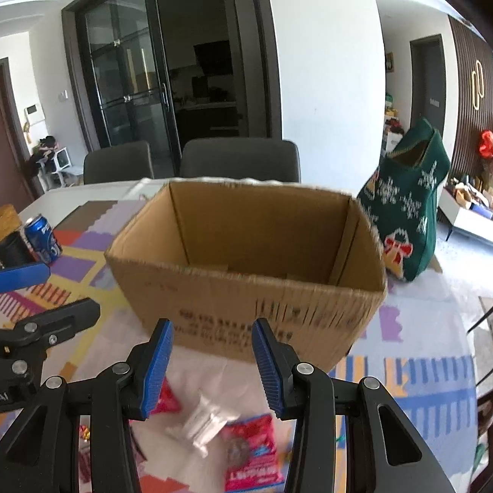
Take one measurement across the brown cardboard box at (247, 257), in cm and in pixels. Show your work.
Physical span ≈ 19.4 cm
Edge pixels: (235, 358), (256, 185)
Apparent span = sqrt((256 - 235)^2 + (358 - 185)^2) = 174 px
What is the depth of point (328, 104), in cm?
91.5
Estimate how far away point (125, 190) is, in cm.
69.8
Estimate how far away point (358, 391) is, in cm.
6.4
